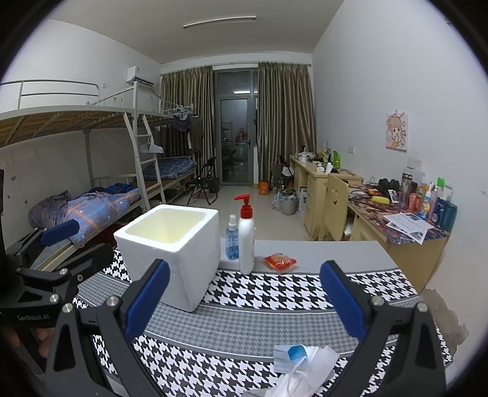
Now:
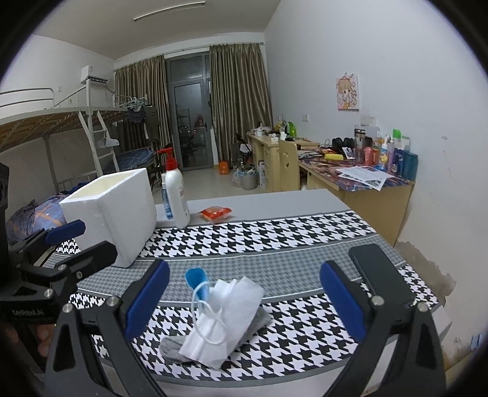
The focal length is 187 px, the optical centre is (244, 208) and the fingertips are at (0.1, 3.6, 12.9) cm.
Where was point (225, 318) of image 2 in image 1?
[310, 379]
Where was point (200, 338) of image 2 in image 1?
[286, 394]
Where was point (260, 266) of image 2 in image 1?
[324, 325]
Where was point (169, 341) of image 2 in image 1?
[249, 394]
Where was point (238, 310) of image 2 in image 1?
[318, 372]
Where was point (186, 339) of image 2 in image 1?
[266, 392]
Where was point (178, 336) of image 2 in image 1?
[254, 388]
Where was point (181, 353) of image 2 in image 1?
out of view
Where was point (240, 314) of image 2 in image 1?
[319, 375]
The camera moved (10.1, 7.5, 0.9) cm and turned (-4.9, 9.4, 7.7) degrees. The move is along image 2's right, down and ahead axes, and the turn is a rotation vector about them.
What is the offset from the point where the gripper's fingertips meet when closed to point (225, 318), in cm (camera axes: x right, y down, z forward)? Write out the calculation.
In image 1: (310, 379)
Lens distortion: too large to triangulate
Depth ≈ 17.3 cm
Right of the camera ≈ -2.0 cm
Down from the camera ≈ 11.6 cm
Offset = (right, down, depth) - fingertips = (-2.0, 11.6, 17.3) - (0.1, 3.6, 12.9) = (-2.1, 8.0, 4.4) cm
If I closed now, would that point be between the fingertips? no
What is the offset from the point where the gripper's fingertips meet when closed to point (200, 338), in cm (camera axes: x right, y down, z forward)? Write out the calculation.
In image 1: (286, 394)
Lens distortion: too large to triangulate
Depth ≈ 15.6 cm
Right of the camera ≈ -4.6 cm
Down from the camera ≈ 13.5 cm
Offset = (right, down, depth) - fingertips = (-4.6, 13.5, 15.6) - (0.1, 3.6, 12.9) = (-4.7, 9.9, 2.7) cm
If I closed now, would that point be between the fingertips? no
